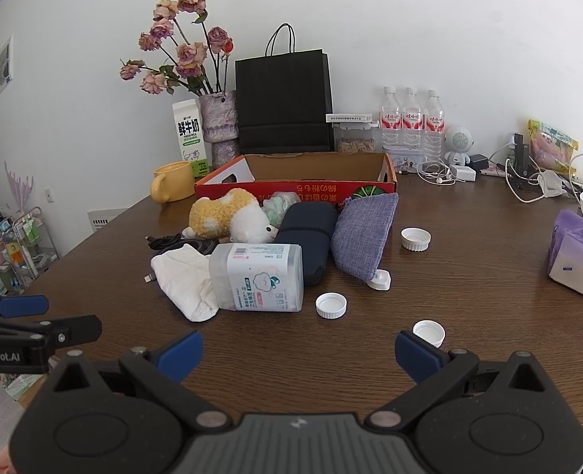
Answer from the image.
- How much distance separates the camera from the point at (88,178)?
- 1.165 m.
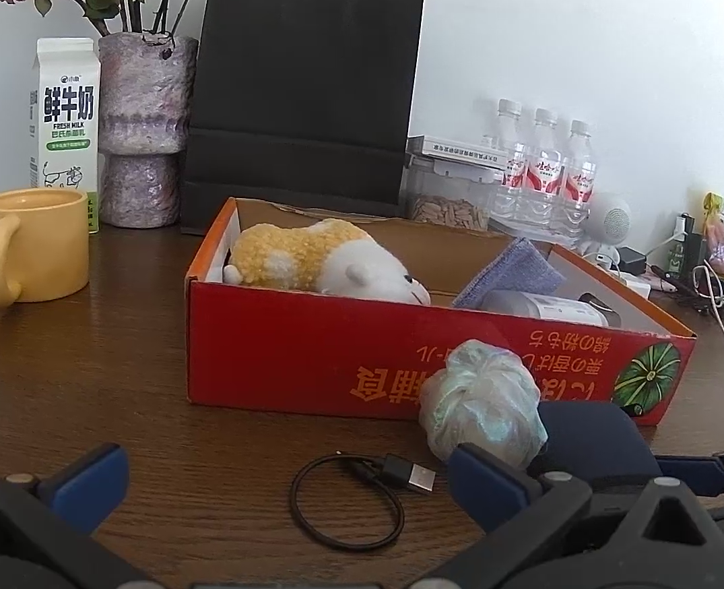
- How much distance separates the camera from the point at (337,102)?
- 0.554 m.
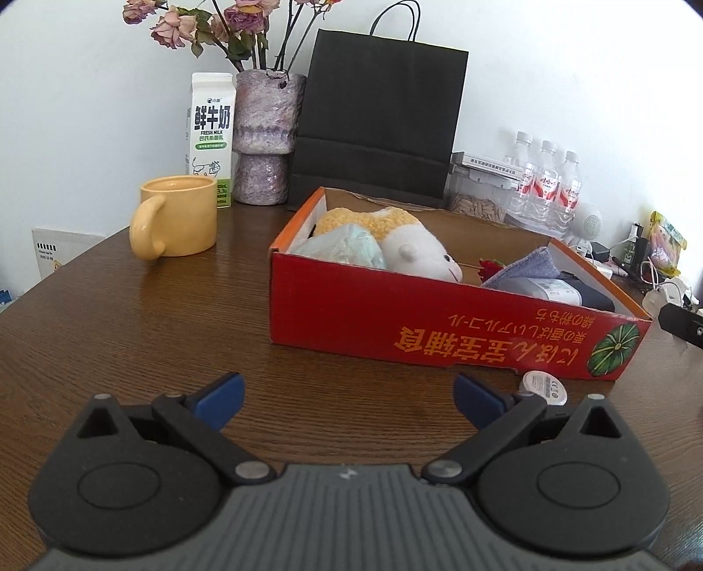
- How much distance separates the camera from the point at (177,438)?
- 0.071 m.
